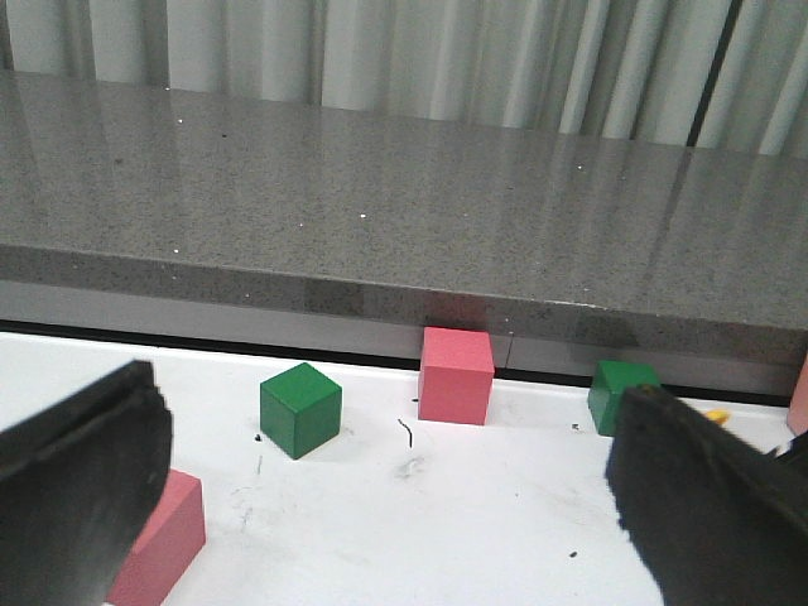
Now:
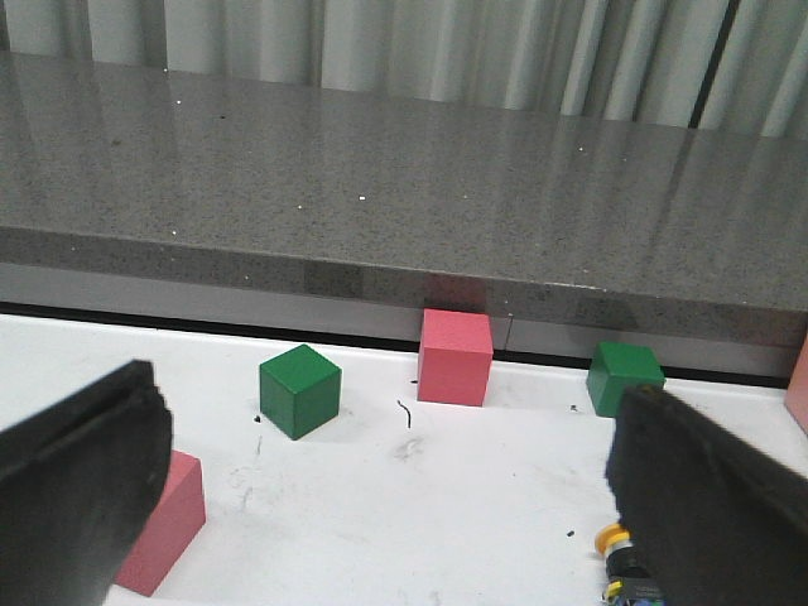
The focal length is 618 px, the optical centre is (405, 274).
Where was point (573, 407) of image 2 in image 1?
[575, 426]
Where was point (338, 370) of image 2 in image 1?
[339, 389]
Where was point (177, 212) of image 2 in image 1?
[179, 230]
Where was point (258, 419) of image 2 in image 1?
[258, 438]
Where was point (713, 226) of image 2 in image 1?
[713, 244]
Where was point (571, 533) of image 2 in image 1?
[574, 554]
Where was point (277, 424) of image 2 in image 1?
[277, 444]
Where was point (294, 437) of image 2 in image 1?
[295, 457]
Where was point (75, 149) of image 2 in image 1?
[77, 167]
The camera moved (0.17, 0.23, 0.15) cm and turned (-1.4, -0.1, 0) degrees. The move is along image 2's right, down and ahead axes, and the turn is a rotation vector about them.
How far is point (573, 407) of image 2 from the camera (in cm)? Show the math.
In image 1: (575, 426)
Lens distortion: small
With the camera's turn undone = (575, 426) rotated by (1.4, 0.1, 0) degrees = (575, 410)
Disparity in y = 410 - 407 = 3 px, too small to triangulate
Estimated depth ~ 56.0 cm
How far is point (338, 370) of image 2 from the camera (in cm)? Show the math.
In image 1: (339, 389)
Lens distortion: small
With the camera's turn undone = (339, 389) rotated by (1.4, 0.1, 0) degrees = (340, 373)
Disparity in y = 373 - 370 = 3 px, too small to triangulate
Estimated depth ~ 49.7 cm
